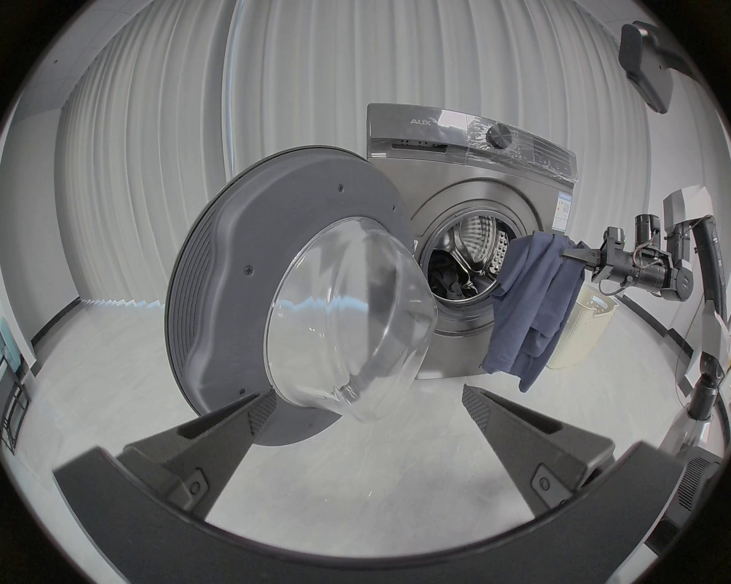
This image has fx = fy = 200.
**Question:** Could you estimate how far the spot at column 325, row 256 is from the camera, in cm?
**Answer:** 19.6cm.

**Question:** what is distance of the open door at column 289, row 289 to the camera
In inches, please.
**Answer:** 7.0in.

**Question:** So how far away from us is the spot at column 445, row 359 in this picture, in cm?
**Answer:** 63.8cm.

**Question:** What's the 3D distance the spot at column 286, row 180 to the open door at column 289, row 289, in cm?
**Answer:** 9.6cm.

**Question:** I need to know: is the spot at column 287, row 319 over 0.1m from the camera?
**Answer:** Yes.

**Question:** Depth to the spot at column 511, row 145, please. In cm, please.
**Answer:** 31.9cm.

